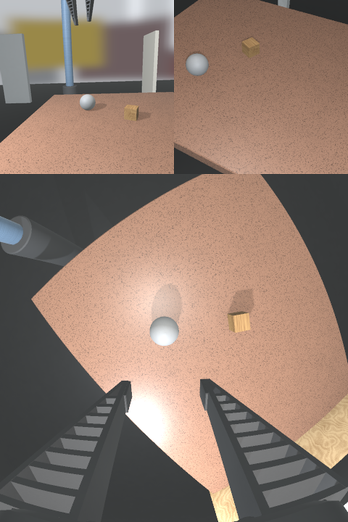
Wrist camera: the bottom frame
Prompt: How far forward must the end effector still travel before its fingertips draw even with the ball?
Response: 9.5 in

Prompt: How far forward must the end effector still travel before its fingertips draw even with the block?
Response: 10.7 in

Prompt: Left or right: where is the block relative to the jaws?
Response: right

